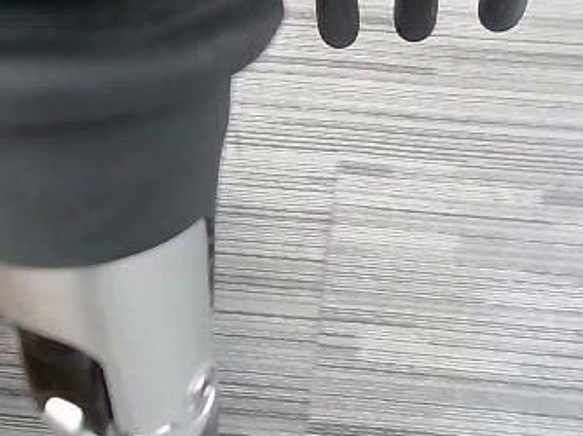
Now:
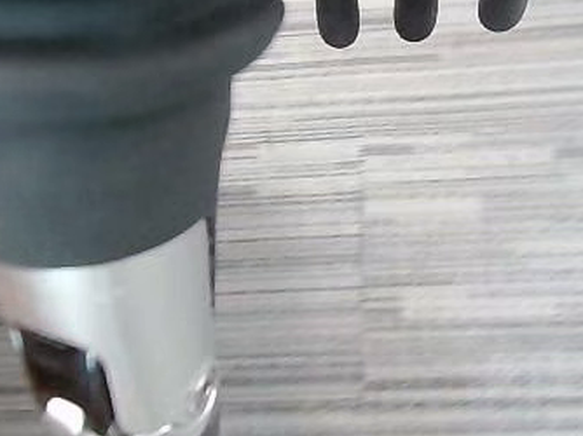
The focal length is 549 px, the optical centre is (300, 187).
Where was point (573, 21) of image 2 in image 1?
out of view
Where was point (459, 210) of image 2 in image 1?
[434, 247]
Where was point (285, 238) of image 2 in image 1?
[245, 254]
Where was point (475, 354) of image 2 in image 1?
[427, 406]
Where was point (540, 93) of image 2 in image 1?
[538, 129]
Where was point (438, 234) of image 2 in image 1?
[408, 271]
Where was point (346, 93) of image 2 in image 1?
[332, 101]
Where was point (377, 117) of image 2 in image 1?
[361, 133]
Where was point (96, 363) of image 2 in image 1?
on the gripper
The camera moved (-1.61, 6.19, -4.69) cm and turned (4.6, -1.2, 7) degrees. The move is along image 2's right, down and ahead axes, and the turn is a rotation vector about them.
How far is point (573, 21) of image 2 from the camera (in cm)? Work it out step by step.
Match in image 1: out of view, so can't triangulate
Depth by eye ≈ 67.0 cm
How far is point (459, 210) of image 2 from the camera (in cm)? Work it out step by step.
Match in image 1: (434, 247)
Lens distortion: small
Corrected for the turn = (434, 247) rotated by (-4.6, 1.2, -7) degrees = (457, 275)
Shift in y = 275 - 210 = 65 px
Pixels from centre = 275 - 187 = 88 px
Depth = (focal length * move down - pixels from centre * move ahead) / shift = (549 * 6.19 - 88 * (-4.69)) / 65 = (3398.31 - (-412.72)) / 65 = 3811.03 / 65 = 58.6 cm
